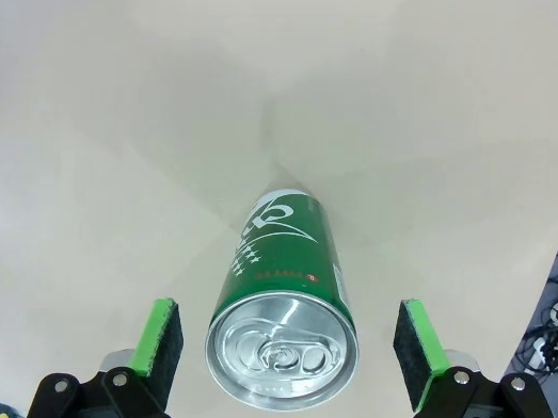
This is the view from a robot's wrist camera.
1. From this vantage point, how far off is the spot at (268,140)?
around 23.9 cm
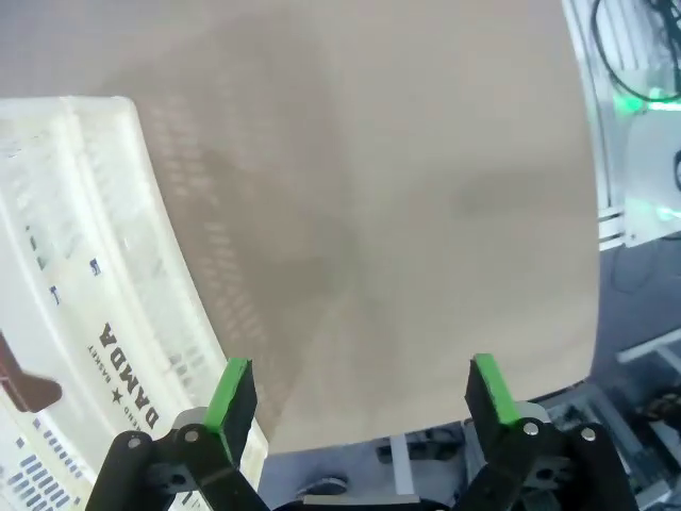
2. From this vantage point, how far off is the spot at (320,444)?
around 38.2 cm
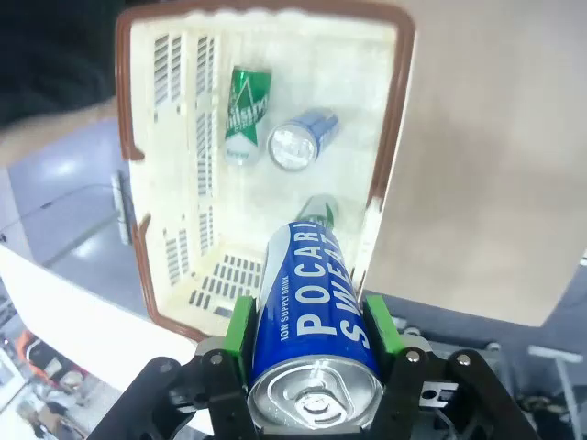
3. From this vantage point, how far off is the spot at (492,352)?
around 146.1 cm
